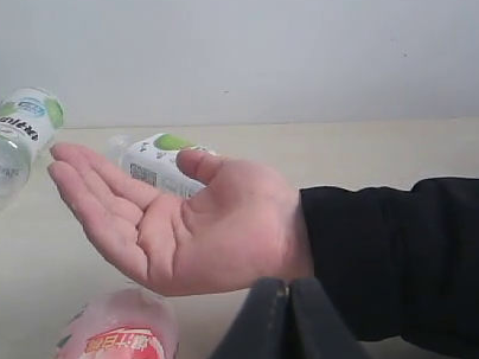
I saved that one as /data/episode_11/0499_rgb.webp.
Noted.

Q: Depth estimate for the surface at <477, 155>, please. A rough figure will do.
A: approx. 594 mm
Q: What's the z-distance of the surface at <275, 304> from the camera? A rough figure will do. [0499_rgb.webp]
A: approx. 103 mm
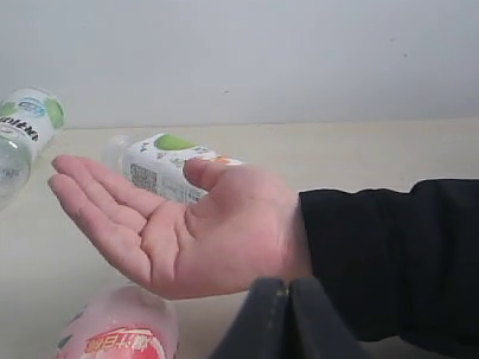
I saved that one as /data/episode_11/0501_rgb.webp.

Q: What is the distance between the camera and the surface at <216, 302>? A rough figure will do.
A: approx. 441 mm
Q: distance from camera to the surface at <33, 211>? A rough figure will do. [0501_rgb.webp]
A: approx. 577 mm
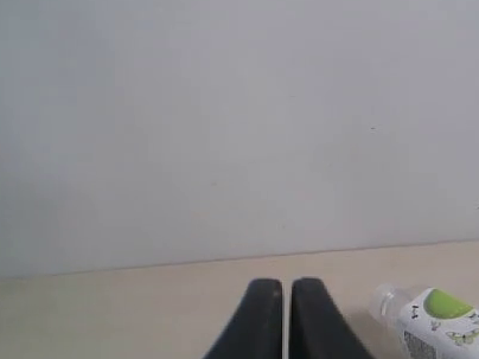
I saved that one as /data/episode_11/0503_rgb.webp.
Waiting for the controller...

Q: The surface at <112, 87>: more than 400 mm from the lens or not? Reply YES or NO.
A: YES
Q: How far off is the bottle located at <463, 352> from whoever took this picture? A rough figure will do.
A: approx. 466 mm
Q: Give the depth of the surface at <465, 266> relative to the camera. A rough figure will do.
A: approx. 641 mm
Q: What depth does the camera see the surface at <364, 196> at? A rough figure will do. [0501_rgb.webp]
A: approx. 310 mm
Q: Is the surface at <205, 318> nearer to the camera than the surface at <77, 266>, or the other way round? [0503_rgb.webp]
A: the surface at <205, 318>
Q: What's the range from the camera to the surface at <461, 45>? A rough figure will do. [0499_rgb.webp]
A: approx. 626 mm
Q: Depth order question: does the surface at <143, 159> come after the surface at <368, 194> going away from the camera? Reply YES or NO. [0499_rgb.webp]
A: YES
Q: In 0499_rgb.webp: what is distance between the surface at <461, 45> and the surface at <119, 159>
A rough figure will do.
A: approx. 385 mm
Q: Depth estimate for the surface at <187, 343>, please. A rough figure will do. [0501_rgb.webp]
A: approx. 409 mm
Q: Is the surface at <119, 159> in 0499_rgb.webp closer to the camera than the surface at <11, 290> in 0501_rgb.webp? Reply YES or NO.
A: NO
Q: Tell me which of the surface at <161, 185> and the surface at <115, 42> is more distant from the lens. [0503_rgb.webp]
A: the surface at <161, 185>
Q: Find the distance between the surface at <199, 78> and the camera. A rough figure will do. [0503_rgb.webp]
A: approx. 671 mm
